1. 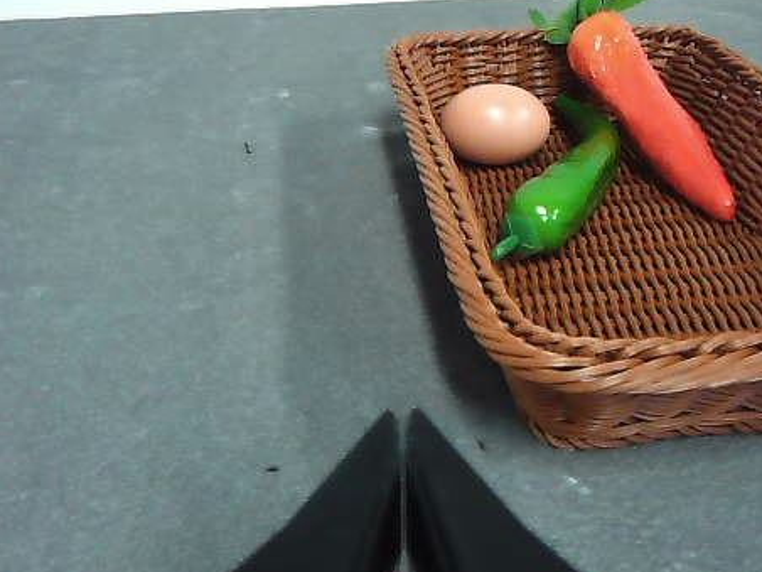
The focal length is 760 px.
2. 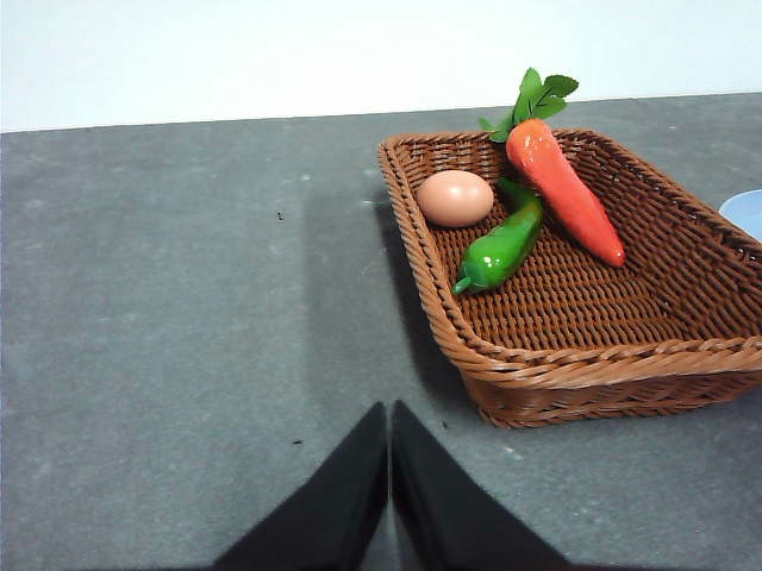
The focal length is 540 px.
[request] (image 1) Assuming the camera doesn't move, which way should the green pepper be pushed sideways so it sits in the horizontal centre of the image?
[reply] Left.
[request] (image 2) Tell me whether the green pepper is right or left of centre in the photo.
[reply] Right.
